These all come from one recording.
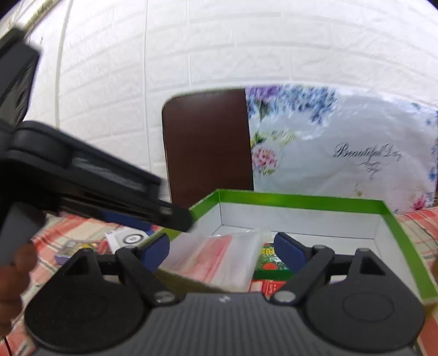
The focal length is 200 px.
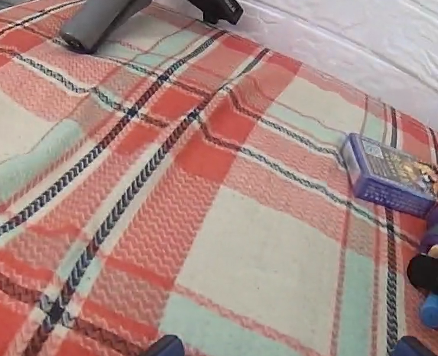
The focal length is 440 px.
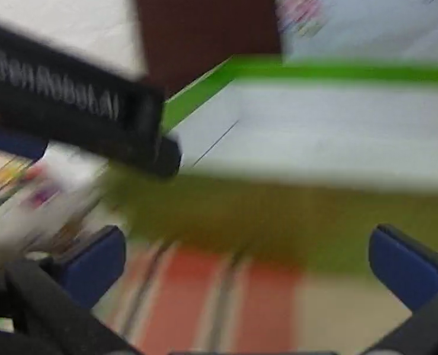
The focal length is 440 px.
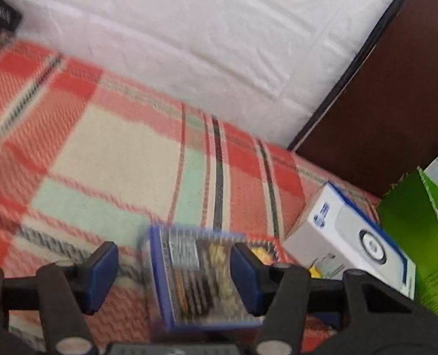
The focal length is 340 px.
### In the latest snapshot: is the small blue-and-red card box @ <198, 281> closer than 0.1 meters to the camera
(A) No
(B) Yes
(A)

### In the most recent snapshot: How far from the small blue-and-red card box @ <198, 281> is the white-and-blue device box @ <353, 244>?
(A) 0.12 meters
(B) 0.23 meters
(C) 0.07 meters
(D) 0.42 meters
(A)

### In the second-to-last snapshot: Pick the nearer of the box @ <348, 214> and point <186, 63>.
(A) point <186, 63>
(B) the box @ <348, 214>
(B)

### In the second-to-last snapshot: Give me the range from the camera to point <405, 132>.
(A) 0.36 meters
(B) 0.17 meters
(A)

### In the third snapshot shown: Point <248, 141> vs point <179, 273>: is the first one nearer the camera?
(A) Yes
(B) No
(B)

